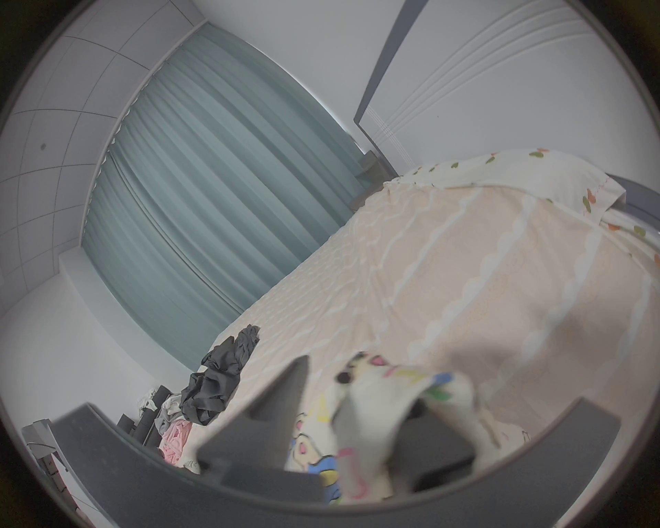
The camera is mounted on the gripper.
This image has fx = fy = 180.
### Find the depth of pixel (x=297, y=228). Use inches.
around 53.2 in

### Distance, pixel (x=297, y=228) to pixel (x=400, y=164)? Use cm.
around 85.9 cm

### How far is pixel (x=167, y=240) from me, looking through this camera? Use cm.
around 128.1 cm

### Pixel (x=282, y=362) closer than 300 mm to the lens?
no

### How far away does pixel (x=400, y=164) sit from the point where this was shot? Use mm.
around 802 mm

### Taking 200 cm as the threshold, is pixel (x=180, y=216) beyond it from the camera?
no

